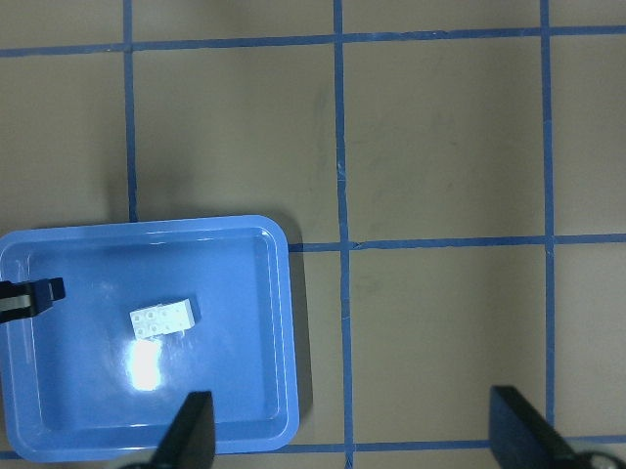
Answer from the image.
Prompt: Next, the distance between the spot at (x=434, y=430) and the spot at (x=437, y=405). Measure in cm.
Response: approx. 3 cm

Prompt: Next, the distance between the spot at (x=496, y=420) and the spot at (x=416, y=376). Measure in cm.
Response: approx. 42 cm

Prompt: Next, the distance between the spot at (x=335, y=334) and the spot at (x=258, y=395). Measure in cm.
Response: approx. 12 cm

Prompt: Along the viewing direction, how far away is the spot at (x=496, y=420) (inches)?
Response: approx. 6 in

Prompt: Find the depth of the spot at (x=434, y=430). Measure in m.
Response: approx. 0.54 m

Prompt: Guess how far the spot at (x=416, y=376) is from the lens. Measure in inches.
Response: approx. 21 in

